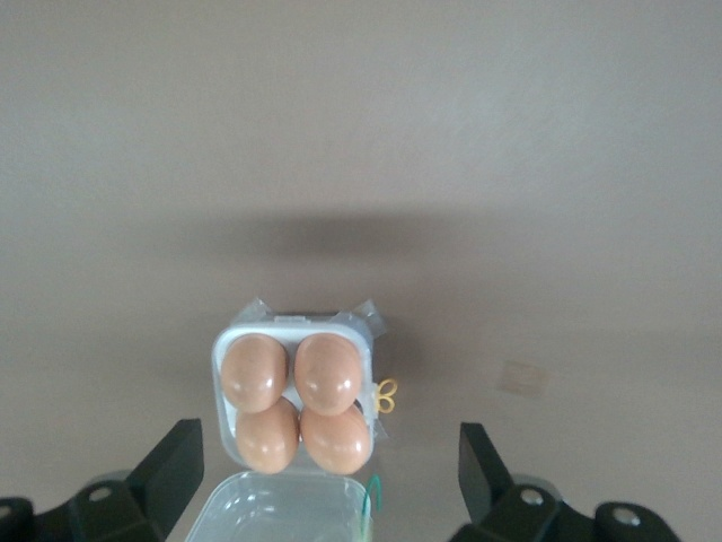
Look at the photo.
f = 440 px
width (the egg near 254,367) (centimetres) = 3.9
the egg near 254,367 depth value (centimetres) = 25.7
